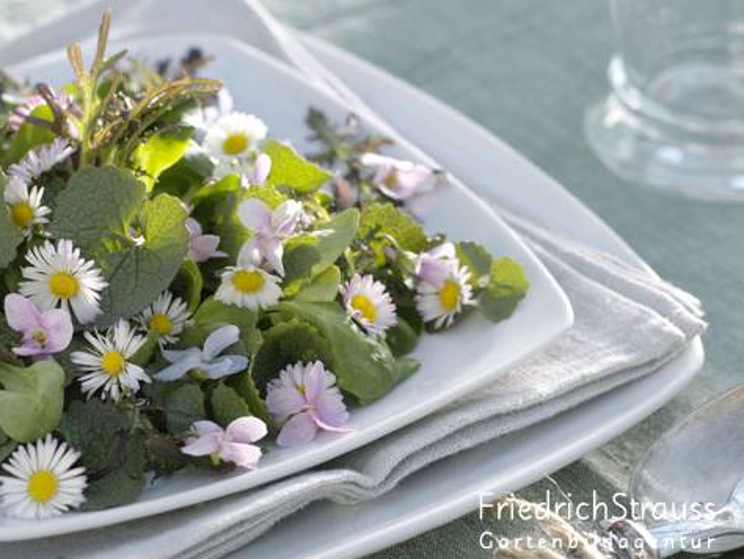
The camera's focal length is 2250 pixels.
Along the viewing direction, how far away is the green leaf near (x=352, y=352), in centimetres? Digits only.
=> 56.2
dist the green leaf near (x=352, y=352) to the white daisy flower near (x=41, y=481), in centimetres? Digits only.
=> 8.7
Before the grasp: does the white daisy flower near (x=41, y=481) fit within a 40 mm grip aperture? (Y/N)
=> Y
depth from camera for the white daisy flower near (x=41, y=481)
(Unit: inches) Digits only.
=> 21.0
